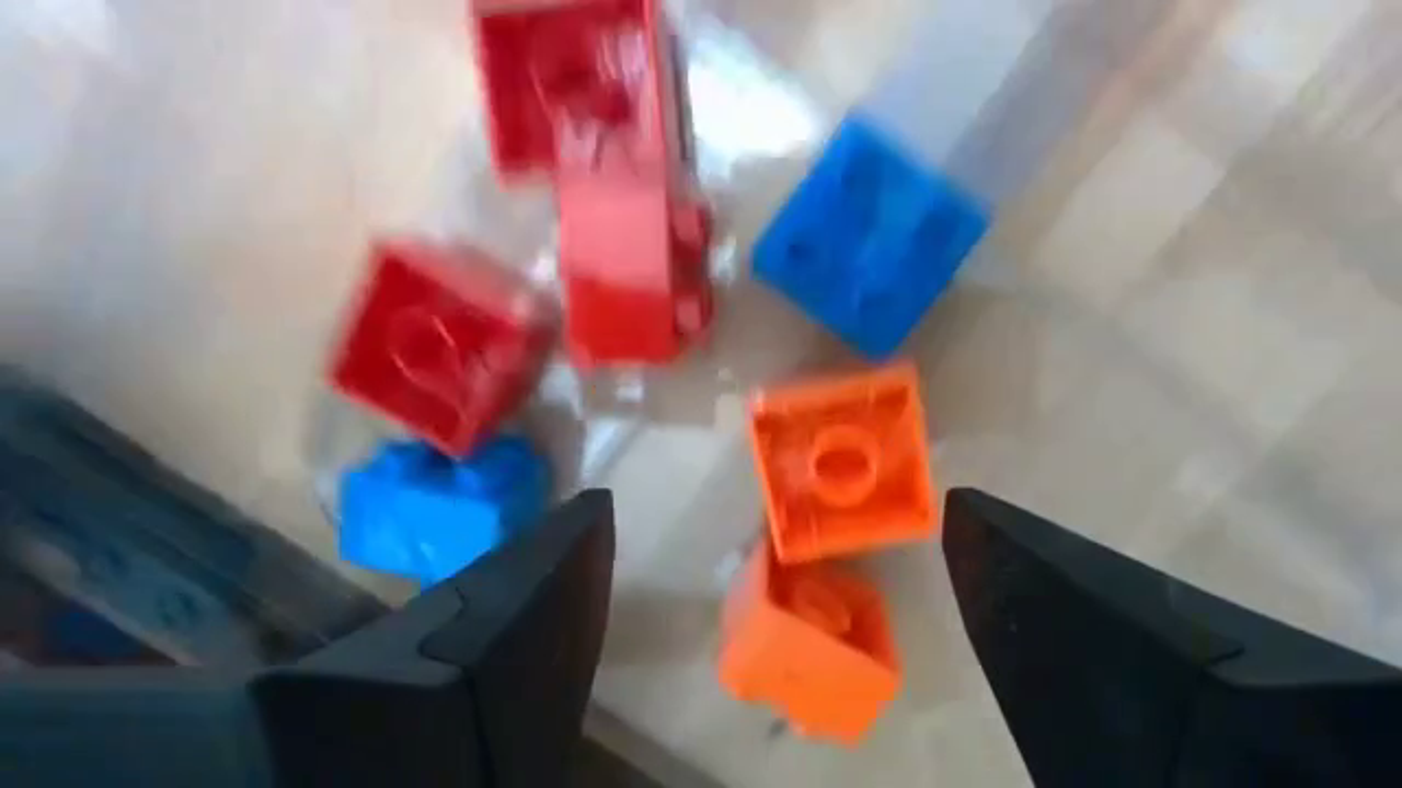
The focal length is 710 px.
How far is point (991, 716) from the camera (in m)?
0.17
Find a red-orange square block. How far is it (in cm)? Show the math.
Pixel: (840, 438)
Edges: (829, 382), (862, 549)
Apparent size = sqrt((862 - 829)^2 + (549 - 382)^2) = 170 px
Real size: about 3.2 cm
Depth = focal length * real size / apparent size = 710 * 3.2 / 170 = 13.4 cm
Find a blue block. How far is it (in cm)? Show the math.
Pixel: (879, 228)
Edges: (813, 318), (921, 167)
Apparent size = sqrt((921 - 813)^2 + (318 - 167)^2) = 186 px
Real size: about 3.1 cm
Depth = focal length * real size / apparent size = 710 * 3.1 / 186 = 11.8 cm
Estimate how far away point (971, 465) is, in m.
0.16
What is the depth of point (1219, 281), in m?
0.14
